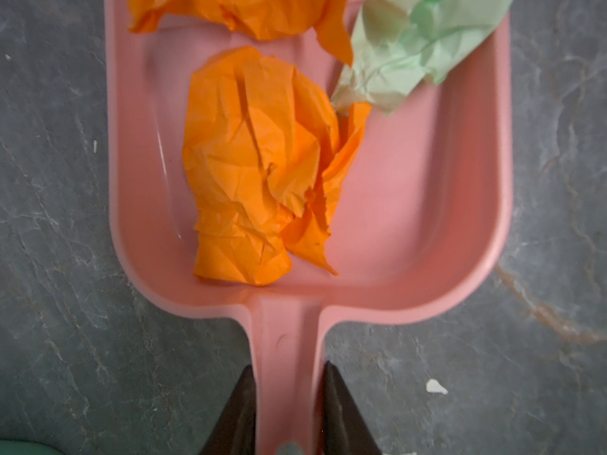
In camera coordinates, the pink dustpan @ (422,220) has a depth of 10.8 cm.
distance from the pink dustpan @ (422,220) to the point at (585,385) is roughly 10.8 cm
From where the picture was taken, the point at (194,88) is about 9.6 cm away.
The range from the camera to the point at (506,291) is 11.8 cm.
